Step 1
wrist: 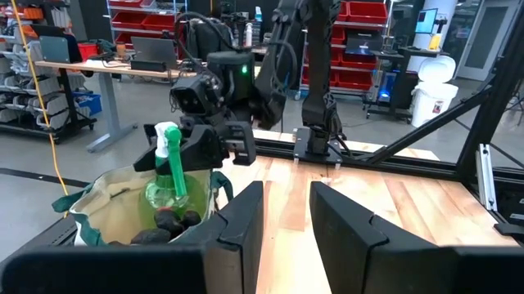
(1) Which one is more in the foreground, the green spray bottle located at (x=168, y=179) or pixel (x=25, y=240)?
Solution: the green spray bottle located at (x=168, y=179)
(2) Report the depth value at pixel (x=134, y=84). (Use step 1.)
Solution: about 4.40 metres
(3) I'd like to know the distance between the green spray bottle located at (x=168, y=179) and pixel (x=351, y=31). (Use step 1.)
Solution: about 4.35 metres
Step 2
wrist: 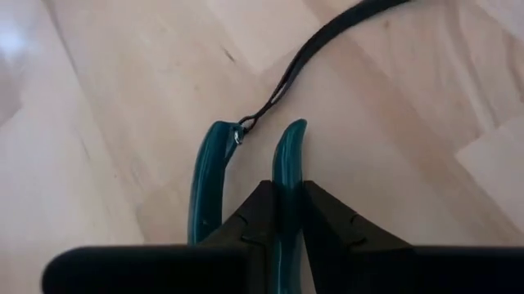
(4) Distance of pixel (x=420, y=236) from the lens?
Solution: about 0.10 metres
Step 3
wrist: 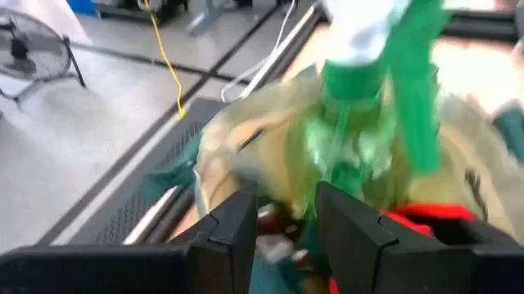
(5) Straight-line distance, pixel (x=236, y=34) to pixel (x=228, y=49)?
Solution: about 0.24 metres
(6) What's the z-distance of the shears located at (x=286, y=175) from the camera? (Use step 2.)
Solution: about 0.11 metres
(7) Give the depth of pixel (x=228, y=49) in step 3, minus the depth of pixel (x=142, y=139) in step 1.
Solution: -0.55 metres
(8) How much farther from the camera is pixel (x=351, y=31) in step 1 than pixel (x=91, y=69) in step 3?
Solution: 1.84 metres
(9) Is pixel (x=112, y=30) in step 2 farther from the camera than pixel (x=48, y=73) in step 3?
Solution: nope
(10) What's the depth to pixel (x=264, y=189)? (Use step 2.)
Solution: about 0.10 metres
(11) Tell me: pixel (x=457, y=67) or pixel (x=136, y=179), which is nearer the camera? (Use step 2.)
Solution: pixel (x=457, y=67)
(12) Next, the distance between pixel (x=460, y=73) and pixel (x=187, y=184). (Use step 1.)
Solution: about 5.58 metres
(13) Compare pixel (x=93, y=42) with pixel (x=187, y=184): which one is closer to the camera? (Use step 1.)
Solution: pixel (x=187, y=184)
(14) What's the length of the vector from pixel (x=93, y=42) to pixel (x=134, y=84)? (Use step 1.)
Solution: about 2.17 metres
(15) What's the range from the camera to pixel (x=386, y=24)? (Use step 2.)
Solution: about 0.12 metres
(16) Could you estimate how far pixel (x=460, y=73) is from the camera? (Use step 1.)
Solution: about 4.49 metres
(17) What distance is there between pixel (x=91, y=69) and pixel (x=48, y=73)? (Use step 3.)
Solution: about 0.29 metres
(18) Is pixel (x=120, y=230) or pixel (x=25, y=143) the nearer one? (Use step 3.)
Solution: pixel (x=120, y=230)
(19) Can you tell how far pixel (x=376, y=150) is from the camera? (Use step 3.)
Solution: about 0.15 metres
